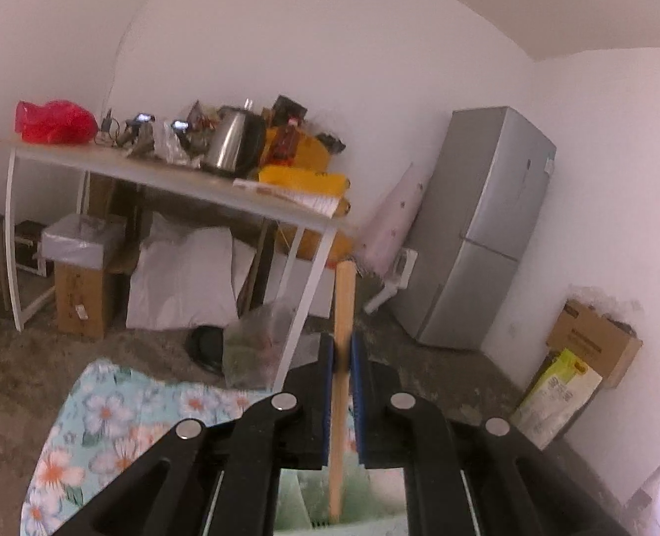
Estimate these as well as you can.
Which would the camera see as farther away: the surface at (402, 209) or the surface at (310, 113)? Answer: surface at (402, 209)
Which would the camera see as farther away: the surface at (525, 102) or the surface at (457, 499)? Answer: surface at (525, 102)
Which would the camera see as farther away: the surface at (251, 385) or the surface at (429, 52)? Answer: surface at (429, 52)
